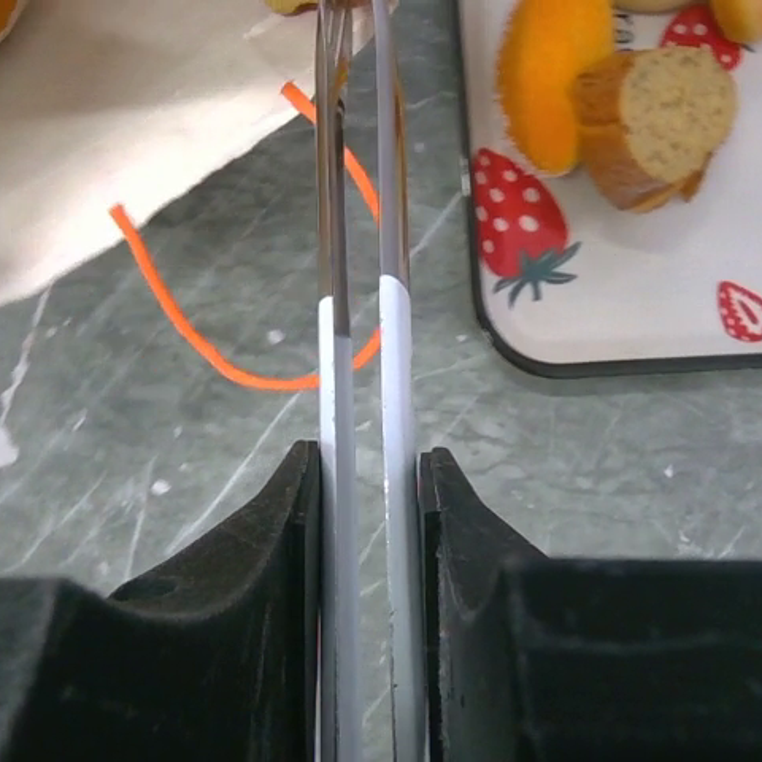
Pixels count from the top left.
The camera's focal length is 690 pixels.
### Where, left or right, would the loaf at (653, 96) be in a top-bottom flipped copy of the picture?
Right

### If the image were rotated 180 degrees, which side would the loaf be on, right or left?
Left

